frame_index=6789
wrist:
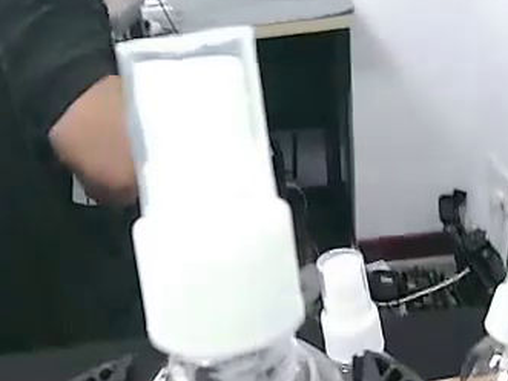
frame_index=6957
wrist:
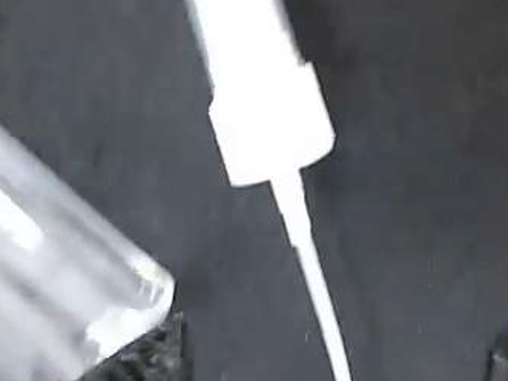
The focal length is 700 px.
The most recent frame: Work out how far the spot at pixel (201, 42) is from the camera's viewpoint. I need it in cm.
15 cm.

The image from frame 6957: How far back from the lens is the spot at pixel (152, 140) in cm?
16 cm.

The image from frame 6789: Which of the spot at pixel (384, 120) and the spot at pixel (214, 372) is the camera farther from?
The spot at pixel (384, 120).

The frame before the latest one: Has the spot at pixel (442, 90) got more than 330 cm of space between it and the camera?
No.

